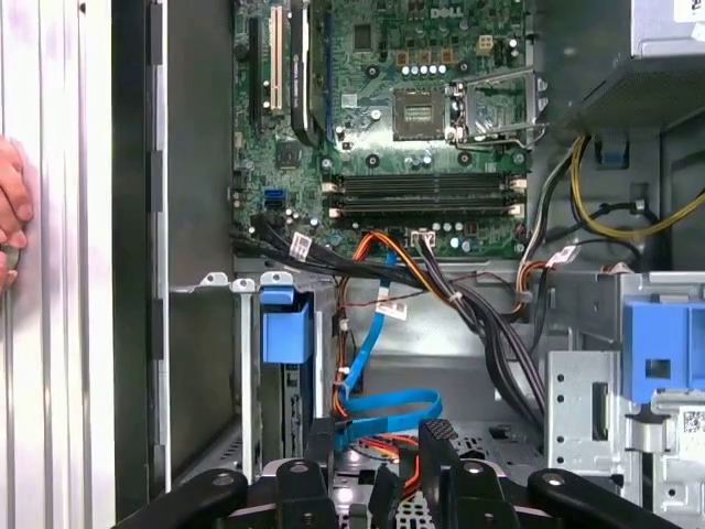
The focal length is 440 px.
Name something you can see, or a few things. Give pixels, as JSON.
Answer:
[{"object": "blue flat cable", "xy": [388, 399]}]

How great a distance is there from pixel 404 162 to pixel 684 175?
21.0 centimetres

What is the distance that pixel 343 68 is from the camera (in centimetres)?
36.9

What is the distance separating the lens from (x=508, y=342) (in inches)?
11.17

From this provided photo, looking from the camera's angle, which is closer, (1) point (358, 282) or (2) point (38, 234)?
(1) point (358, 282)

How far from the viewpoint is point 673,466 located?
0.207 meters

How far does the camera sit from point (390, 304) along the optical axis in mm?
321

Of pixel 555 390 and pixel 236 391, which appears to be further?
pixel 236 391

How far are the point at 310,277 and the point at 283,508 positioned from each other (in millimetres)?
216

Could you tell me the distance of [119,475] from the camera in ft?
0.727

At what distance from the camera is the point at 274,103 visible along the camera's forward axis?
1.181 feet

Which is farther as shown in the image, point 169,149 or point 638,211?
point 638,211

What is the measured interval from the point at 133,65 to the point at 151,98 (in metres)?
0.018

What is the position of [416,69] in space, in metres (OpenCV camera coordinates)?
(0.054, -0.164, 0.354)

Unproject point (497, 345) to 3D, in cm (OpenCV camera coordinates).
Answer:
(9.2, 4.7, 27.2)

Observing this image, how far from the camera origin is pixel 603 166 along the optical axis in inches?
14.01

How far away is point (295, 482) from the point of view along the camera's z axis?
101 mm

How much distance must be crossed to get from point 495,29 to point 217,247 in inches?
11.23
